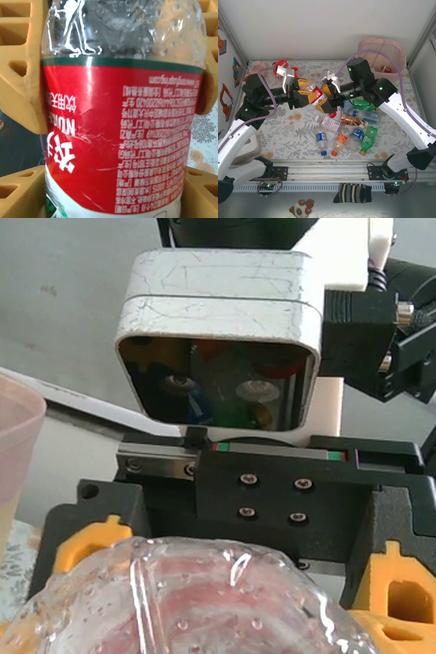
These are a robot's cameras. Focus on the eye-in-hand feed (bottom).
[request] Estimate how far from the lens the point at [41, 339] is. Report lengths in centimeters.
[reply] 81.9 centimeters
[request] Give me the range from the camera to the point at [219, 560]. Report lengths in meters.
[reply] 0.067 meters
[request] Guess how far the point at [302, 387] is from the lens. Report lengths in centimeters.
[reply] 11.3 centimeters
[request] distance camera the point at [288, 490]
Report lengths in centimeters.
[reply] 14.8 centimeters
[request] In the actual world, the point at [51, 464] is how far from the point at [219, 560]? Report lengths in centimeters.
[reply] 90.9 centimeters
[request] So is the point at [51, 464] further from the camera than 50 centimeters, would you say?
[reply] yes
